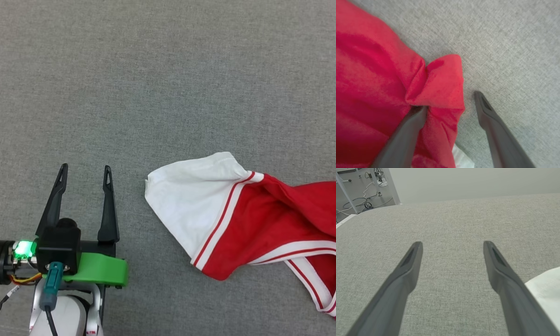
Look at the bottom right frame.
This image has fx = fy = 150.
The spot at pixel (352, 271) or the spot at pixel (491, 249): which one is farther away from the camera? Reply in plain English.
When the spot at pixel (352, 271) and the spot at pixel (491, 249) are compared by camera distance, the farther is the spot at pixel (352, 271).
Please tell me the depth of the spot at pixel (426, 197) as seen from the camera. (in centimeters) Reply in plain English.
From the viewpoint of this photo, the spot at pixel (426, 197) is 64.8 cm away.
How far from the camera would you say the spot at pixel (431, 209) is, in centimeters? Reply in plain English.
In this image, the depth of the spot at pixel (431, 209) is roughly 35.1 cm.
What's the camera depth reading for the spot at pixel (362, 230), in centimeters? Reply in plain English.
From where the picture was taken, the spot at pixel (362, 230) is about 32.9 cm away.
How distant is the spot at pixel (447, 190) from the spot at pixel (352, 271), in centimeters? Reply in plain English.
From the spot at pixel (352, 271) to the spot at pixel (447, 190) it is 49.4 cm.
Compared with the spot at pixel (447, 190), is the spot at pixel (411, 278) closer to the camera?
yes
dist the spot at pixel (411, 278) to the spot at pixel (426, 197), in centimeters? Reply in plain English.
The spot at pixel (426, 197) lies at a distance from the spot at pixel (411, 278) of about 62.5 cm.
